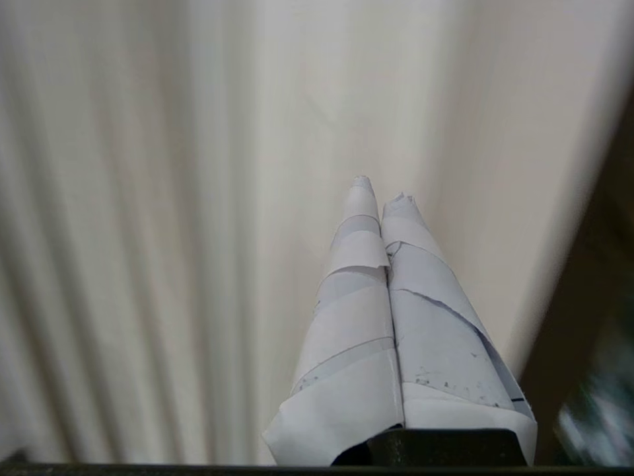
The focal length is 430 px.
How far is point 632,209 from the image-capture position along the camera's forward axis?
47.2 centimetres

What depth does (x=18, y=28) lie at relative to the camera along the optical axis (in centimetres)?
42.4

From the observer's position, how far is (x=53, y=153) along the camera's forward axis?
47.9 cm

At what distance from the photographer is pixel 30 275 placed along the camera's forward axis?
23.71 inches

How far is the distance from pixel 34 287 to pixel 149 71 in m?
0.383

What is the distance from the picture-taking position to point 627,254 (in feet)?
1.640

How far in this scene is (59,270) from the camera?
1.868ft

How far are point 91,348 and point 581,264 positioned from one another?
68.0cm

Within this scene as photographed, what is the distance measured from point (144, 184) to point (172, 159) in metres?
0.048

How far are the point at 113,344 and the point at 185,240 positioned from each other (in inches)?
8.85

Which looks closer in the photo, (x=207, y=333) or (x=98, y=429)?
(x=207, y=333)

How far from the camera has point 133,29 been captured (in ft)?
1.288

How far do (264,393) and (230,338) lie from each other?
8.1 centimetres

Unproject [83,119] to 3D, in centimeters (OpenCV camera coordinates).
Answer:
(-23.7, -12.0, 44.8)

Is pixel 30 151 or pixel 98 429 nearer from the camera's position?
pixel 30 151

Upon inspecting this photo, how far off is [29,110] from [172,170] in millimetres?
165

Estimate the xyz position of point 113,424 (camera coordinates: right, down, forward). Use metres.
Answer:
(-0.328, 0.303, 0.701)

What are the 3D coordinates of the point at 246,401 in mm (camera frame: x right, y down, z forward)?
(-90, 210, 548)

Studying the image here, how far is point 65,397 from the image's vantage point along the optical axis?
70.9 cm

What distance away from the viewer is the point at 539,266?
505mm

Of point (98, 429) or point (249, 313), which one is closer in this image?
point (249, 313)
